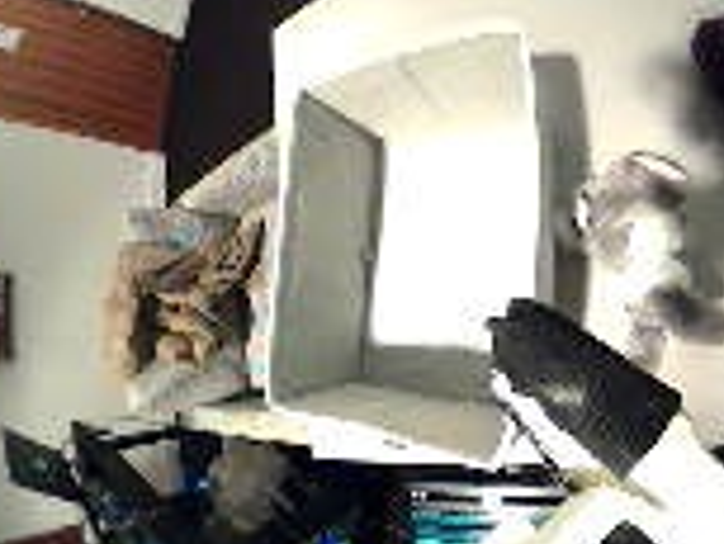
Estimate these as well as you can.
Q1. Depth check: is the spot at (149, 54) in front of the empty container at (418, 219) from the camera's point of view? (Y/N)
A1. N

Q2. Could you estimate how far the spot at (447, 172) is from the camera? Give it in metres. No need to be exact.
A2. 0.42 meters

Q3. Could you figure out which of the spot at (650, 68) and the spot at (97, 130) is farther away?
A3. The spot at (97, 130)

Q4. Along the camera's optical axis, how much farther is the spot at (560, 286) than the spot at (674, 319)? Give it in metres. No need to be exact.
A4. 0.12 meters

